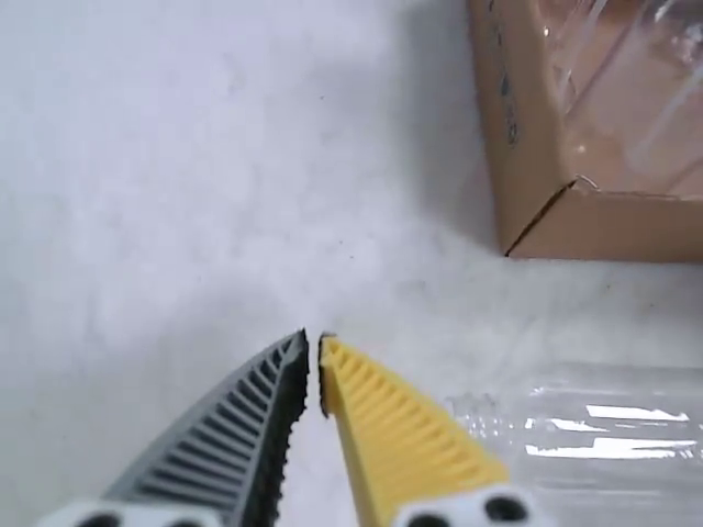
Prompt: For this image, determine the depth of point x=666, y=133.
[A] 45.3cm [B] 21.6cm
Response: B

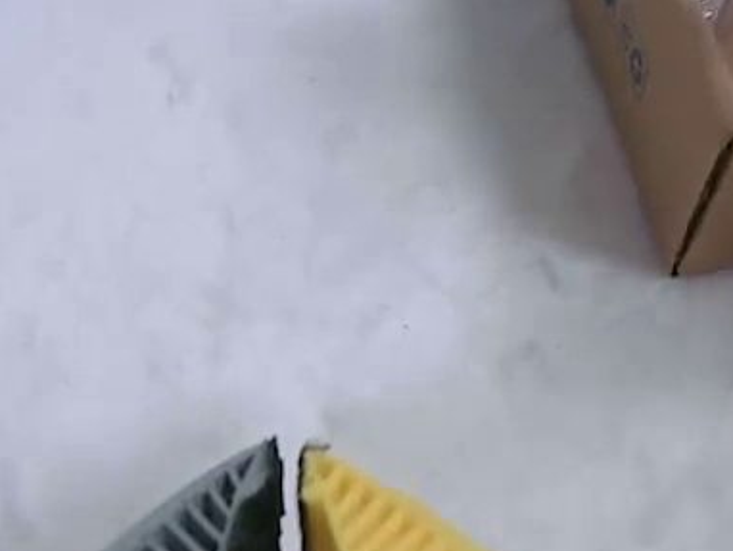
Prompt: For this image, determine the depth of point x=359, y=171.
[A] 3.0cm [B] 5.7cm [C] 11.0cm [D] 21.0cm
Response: D

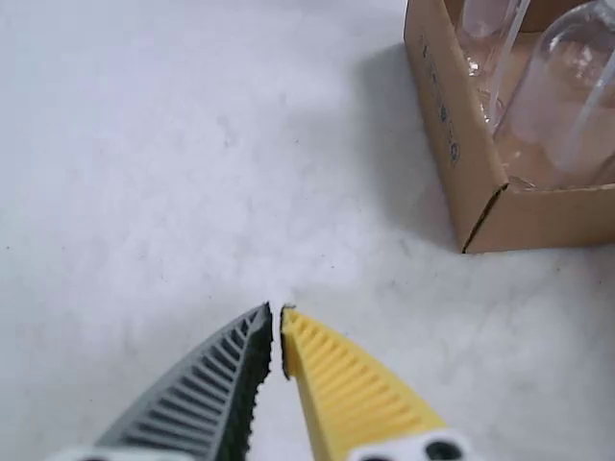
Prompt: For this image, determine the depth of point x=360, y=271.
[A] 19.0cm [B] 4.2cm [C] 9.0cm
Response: A

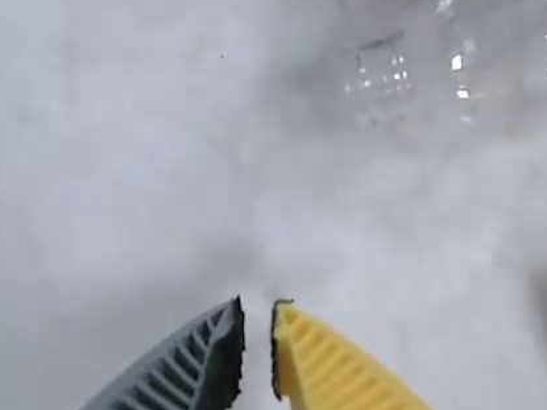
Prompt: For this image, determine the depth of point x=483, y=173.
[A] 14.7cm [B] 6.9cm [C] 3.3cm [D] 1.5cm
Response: A

